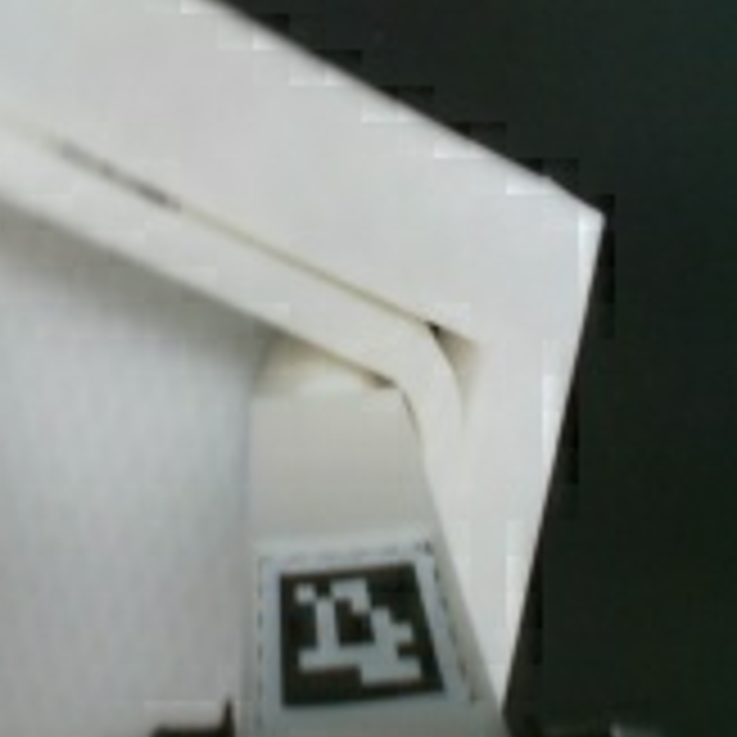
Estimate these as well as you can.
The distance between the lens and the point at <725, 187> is 18.1 cm.
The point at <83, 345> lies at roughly 16.1 cm from the camera.
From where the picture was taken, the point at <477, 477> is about 15.3 cm away.
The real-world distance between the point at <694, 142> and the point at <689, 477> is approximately 4.9 cm.
